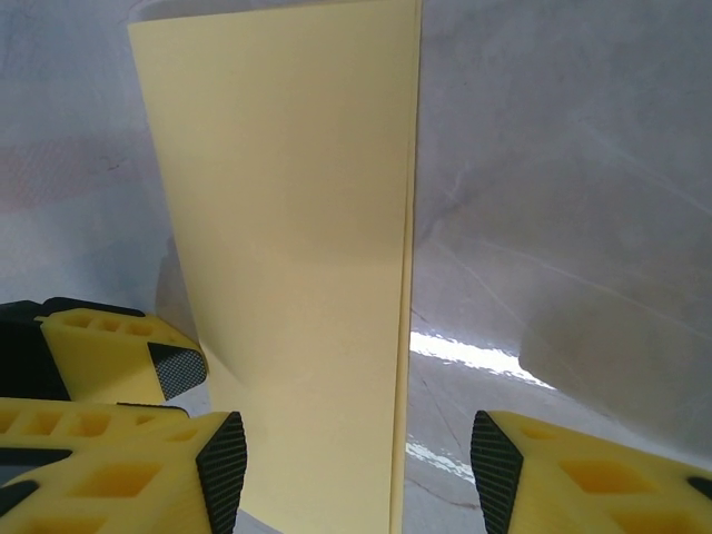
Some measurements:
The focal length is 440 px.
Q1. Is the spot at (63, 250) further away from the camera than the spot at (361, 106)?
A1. yes

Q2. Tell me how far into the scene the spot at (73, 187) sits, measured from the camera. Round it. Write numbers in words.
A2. twenty centimetres

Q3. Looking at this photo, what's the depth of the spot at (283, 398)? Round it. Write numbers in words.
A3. sixteen centimetres

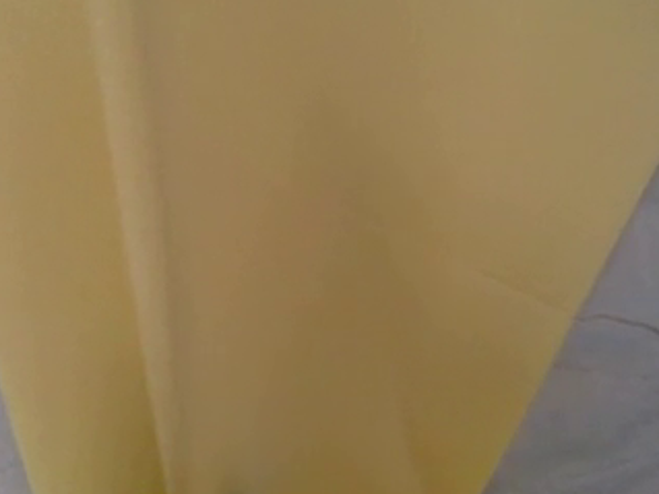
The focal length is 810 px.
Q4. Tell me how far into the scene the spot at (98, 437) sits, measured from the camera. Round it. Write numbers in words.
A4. ten centimetres

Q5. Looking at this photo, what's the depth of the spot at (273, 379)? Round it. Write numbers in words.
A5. ten centimetres

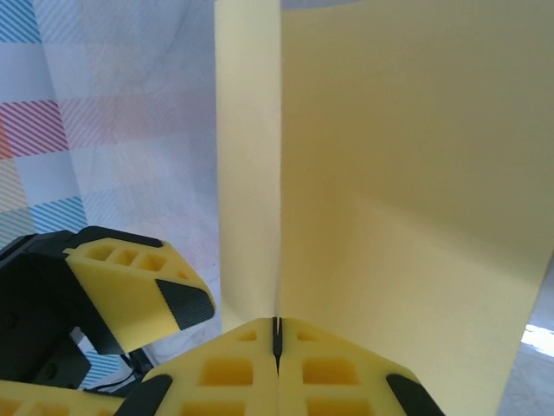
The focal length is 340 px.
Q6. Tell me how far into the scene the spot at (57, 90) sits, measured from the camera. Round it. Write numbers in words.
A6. fifty-one centimetres

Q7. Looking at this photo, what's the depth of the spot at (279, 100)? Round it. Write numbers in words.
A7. fourteen centimetres

